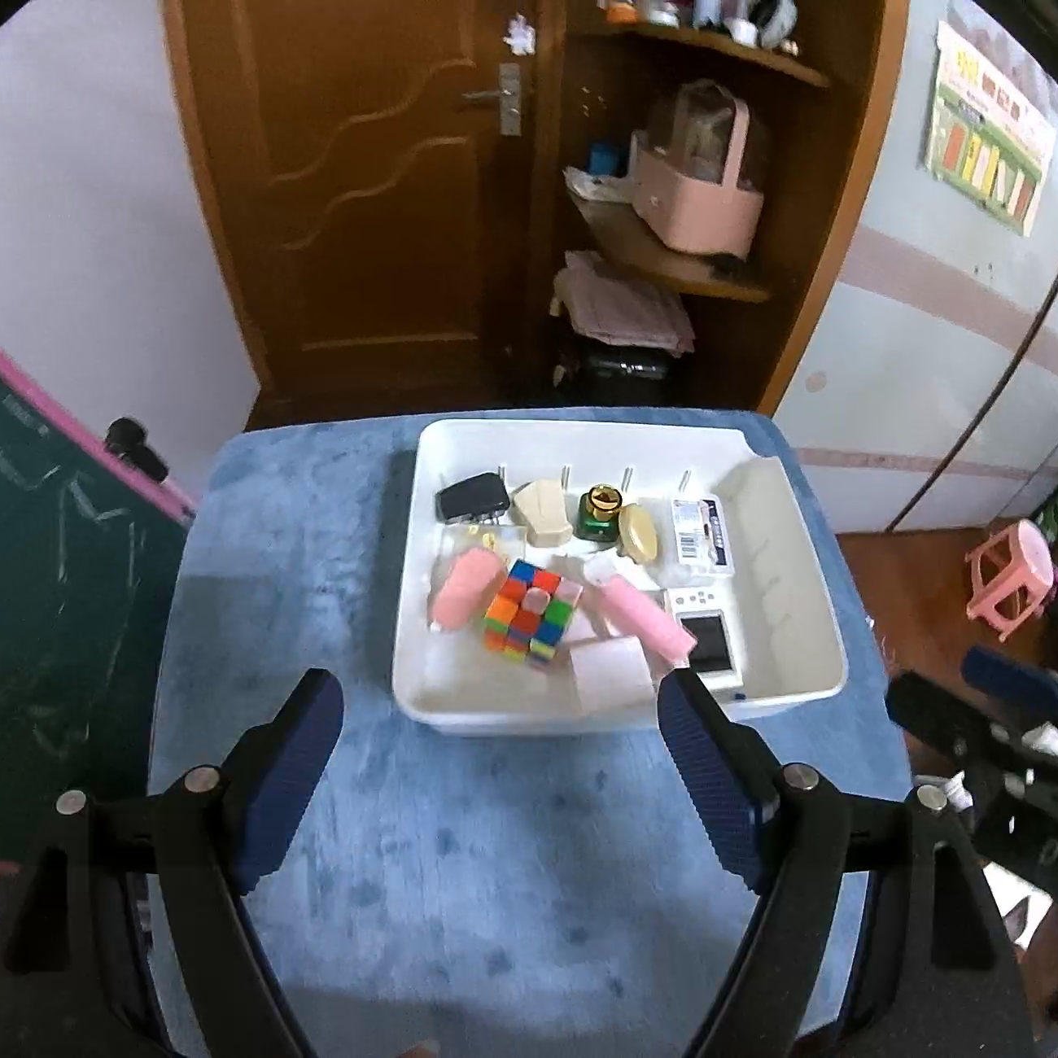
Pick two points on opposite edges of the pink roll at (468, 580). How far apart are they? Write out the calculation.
True span ≈ 7.1 cm
Opposite edges: (437, 627), (490, 550)
Apparent span = √((490 - 437)² + (627 - 550)²) = 93 px
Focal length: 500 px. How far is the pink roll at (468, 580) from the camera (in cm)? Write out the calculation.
Depth = focal length × true span / apparent span = 500 × 7.1 / 93 = 38.2 cm
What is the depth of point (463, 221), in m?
1.051
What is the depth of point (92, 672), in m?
0.388
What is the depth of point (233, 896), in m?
0.050
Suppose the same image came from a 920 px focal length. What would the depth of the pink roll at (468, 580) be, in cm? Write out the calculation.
Depth = focal length × true span / apparent span = 920 × 7.1 / 93 = 70.2 cm
